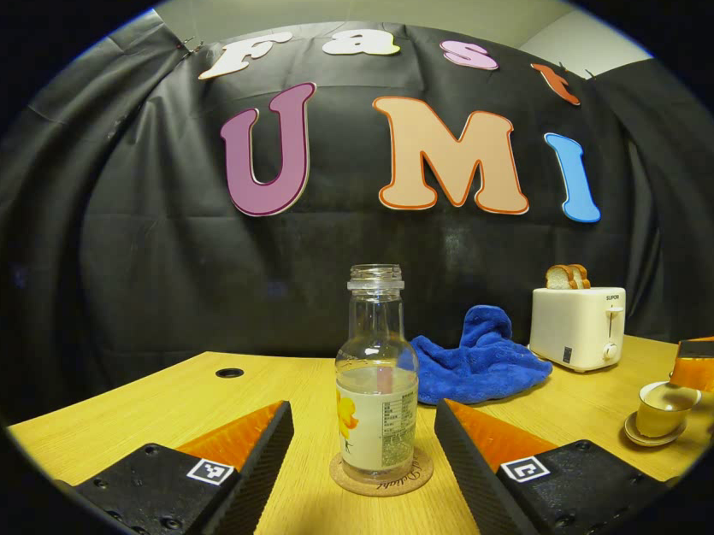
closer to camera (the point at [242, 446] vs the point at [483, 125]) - The point at [242, 446]
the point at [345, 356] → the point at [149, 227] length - 63.2 centimetres
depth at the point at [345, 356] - 15.9 centimetres
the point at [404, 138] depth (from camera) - 51.1 centimetres
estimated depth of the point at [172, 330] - 51.2 centimetres
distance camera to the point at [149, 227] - 51.2 centimetres
